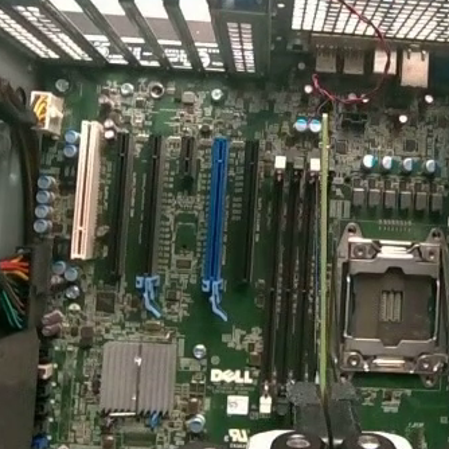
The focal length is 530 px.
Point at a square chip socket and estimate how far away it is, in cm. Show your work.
Pixel: (391, 287)
Opposite edges: (393, 241), (393, 373)
Size in the image = 373 - 241 = 132 px
Real size: about 8.4 cm
Distance from the camera = focal length * real size / size in the image = 530 * 8.4 / 132 = 33.7 cm
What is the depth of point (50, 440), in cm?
32.9
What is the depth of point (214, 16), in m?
0.25
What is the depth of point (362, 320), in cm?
33.9
